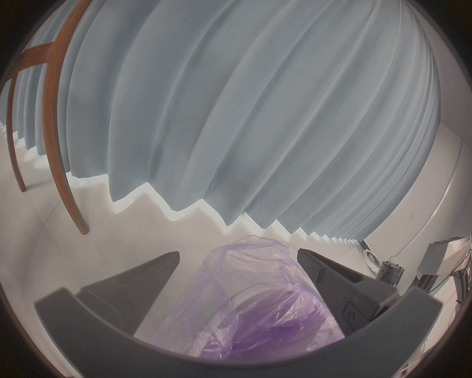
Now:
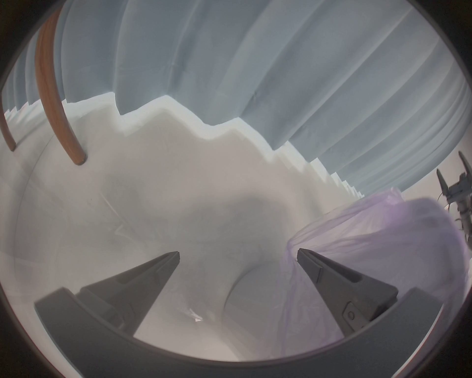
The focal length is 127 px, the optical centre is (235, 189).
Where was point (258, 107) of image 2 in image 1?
[214, 193]
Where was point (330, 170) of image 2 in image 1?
[290, 229]
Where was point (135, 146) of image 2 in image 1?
[123, 225]
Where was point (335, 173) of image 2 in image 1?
[299, 229]
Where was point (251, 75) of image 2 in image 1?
[205, 172]
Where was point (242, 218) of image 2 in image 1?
[196, 281]
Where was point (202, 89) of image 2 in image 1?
[169, 186]
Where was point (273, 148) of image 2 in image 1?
[227, 224]
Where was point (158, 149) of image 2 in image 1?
[139, 230]
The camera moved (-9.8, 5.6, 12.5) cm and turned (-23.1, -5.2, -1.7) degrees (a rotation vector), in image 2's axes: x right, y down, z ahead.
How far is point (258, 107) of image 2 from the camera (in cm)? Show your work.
Same point in image 1: (214, 193)
Lens distortion: too large to triangulate
Depth ≈ 32.0 cm
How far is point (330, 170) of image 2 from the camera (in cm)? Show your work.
Same point in image 1: (290, 229)
Lens distortion: too large to triangulate
Depth ≈ 50.3 cm
